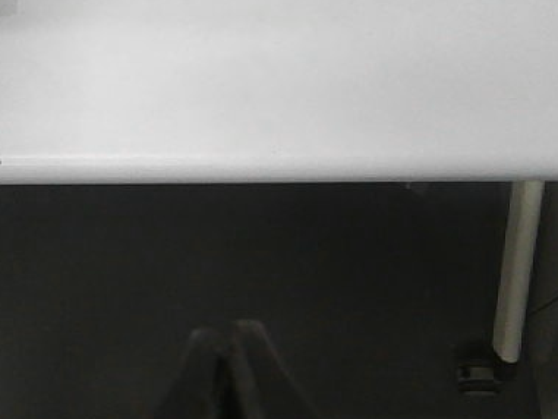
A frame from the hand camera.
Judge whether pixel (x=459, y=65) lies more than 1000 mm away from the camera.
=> No
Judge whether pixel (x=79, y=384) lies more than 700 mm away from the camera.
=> Yes
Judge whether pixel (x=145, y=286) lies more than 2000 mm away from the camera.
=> No
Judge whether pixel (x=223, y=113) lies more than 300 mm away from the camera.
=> Yes
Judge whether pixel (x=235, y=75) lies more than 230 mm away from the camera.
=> Yes
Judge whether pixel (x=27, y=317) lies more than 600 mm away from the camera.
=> Yes
